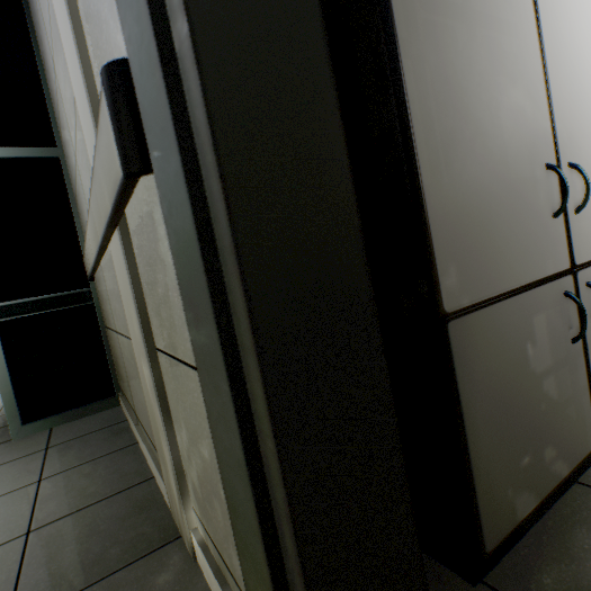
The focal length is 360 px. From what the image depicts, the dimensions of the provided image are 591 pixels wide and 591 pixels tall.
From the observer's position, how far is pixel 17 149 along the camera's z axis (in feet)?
8.44

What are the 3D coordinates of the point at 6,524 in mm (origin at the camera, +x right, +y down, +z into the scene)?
(-1197, 945, 1464)

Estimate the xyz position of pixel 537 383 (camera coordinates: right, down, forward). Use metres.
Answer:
(0.61, 0.22, 0.93)

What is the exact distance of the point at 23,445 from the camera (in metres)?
2.37

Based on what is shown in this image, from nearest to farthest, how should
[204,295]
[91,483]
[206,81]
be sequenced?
[206,81] → [204,295] → [91,483]

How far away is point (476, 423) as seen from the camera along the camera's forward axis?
79 centimetres

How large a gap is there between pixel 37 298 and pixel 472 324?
292cm

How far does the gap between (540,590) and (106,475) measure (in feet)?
5.68

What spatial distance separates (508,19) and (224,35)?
90 centimetres

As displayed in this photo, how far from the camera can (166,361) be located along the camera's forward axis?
0.95m

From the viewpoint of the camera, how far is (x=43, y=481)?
5.86 feet

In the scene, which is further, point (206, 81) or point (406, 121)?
point (406, 121)

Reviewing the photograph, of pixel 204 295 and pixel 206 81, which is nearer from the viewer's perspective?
pixel 206 81

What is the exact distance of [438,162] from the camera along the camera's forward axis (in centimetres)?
76

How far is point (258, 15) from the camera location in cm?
44

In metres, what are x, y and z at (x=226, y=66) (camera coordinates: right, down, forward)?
(-0.08, -0.27, 0.42)

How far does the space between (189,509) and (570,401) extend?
1.13 metres

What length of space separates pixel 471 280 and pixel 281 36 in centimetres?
61

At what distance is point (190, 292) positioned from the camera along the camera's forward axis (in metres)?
0.53

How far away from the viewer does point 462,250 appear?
789 mm

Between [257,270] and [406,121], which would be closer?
[257,270]

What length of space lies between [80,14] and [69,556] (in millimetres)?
1667

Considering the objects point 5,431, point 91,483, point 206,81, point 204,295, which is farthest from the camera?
point 5,431
